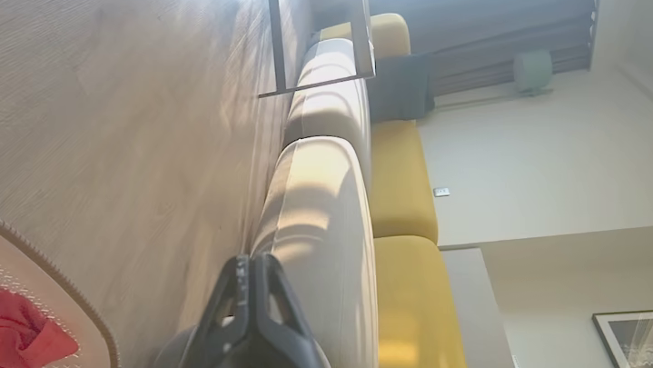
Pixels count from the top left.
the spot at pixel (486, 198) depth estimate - 3.10 m
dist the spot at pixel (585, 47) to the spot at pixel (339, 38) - 2.24 m
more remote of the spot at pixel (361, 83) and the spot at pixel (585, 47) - The spot at pixel (585, 47)
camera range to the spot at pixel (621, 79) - 4.08 m
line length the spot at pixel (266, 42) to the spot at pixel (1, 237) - 1.88 m
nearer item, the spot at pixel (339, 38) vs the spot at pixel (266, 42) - The spot at pixel (266, 42)
